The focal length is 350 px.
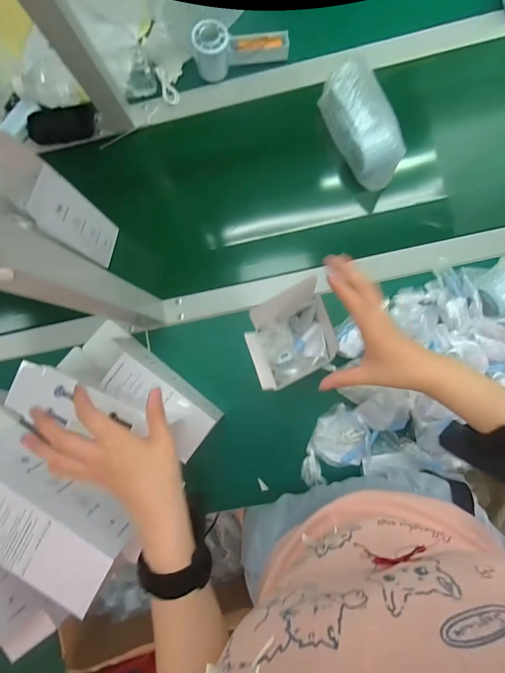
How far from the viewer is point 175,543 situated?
0.300 metres

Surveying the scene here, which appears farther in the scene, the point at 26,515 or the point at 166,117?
the point at 166,117

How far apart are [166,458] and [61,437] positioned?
0.299ft

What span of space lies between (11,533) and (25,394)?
0.489 ft

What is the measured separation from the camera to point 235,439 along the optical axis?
53.5 centimetres

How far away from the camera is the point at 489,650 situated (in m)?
0.158

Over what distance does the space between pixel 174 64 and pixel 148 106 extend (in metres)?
0.086

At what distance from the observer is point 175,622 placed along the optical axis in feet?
0.952

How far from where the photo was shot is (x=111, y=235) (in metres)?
0.567

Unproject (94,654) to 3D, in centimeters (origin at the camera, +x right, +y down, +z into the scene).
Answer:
(-42.7, 86.3, 94.7)

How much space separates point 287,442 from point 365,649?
35.2 centimetres

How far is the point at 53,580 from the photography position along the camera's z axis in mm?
446

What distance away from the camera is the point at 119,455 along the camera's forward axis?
0.307 metres

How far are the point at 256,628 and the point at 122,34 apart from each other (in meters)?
0.868

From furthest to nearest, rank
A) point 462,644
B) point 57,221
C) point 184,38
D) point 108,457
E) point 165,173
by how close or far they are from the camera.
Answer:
point 165,173
point 184,38
point 57,221
point 108,457
point 462,644

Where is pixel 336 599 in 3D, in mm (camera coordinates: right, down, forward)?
(50, 155, 204)

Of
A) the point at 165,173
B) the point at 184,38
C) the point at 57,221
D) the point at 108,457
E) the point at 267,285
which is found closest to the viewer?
the point at 108,457

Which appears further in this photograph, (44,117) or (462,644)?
(44,117)

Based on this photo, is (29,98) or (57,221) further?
(29,98)

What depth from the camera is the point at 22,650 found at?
0.393 metres

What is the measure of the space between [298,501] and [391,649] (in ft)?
0.985

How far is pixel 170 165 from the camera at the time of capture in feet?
2.368

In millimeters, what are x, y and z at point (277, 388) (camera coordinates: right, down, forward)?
(27, 57, 373)
